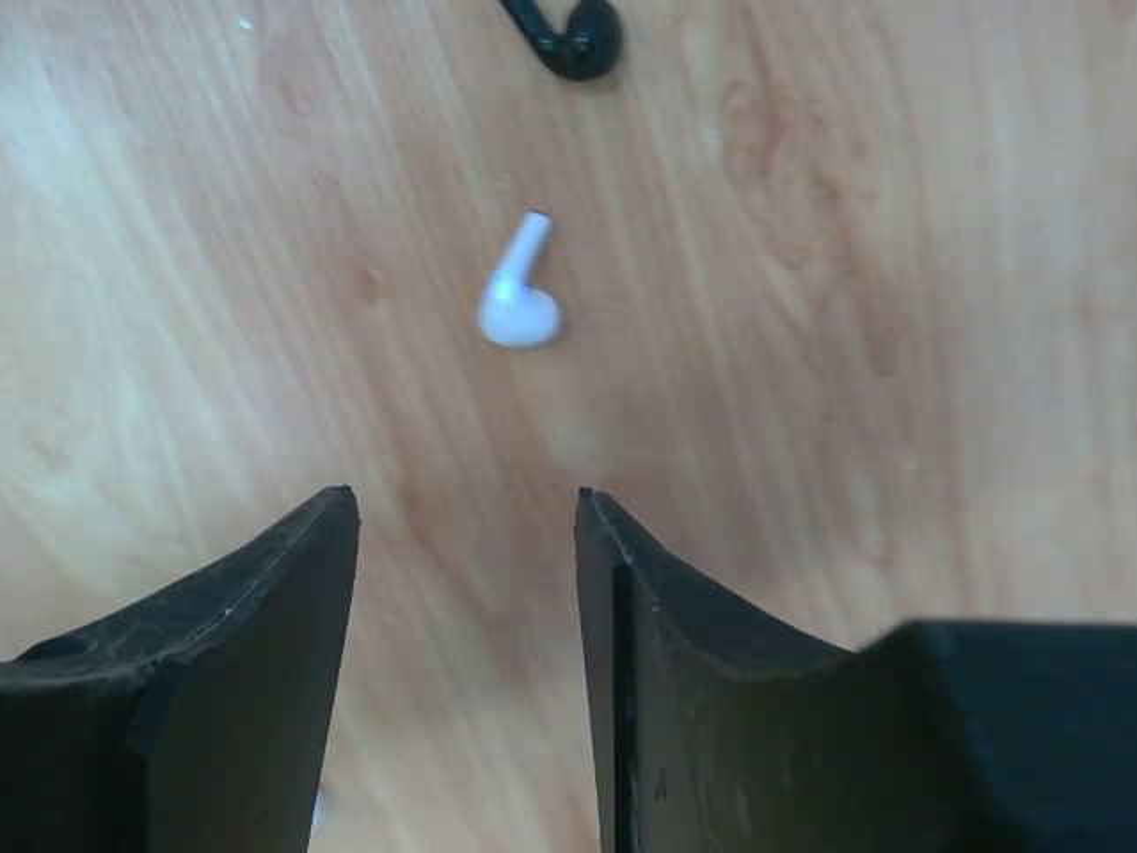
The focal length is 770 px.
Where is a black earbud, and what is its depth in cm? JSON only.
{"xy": [581, 54], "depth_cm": 16.7}
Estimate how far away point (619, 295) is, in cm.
18.9
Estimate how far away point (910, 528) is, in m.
0.208
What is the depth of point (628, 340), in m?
0.192
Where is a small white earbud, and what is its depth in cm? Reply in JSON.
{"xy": [519, 310], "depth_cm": 17.7}
